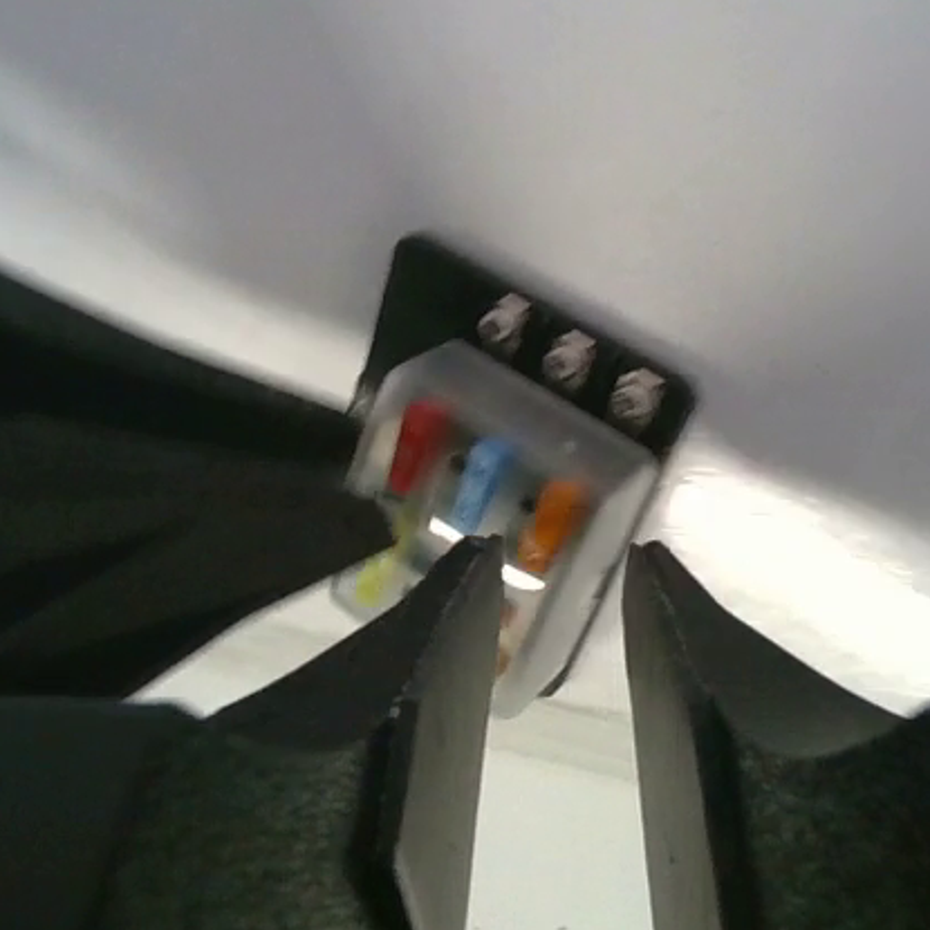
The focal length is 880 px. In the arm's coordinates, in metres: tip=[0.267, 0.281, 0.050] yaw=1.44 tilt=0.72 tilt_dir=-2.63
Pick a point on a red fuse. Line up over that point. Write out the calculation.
Red fuse: at (424, 422)
Spot straight below the gripper: (577, 533)
Offset right in the image ≈ -0.030 m
Offset up in the image ≈ 0.017 m
Image right, in the arm's axes = (cos(yaw), sin(yaw)) = (cos(1.44), sin(1.44)) = (0.130, 0.991)
Image up, in the arm's axes = (-sin(yaw), cos(yaw)) = (-0.991, 0.130)
Move = offset right × image right + offset up × image up = -0.030 × (0.130, 0.991) + 0.017 × (-0.991, 0.130) = (-0.021, -0.028) m
New position = tip + move = (0.267, 0.281) + (-0.021, -0.028) = (0.246, 0.253) m
Length of the move = √((-0.021)² + (-0.028)²) = 0.035 m
Lined up before the move (within 0.02 m)? 0.035 ≥ 0.02, so no
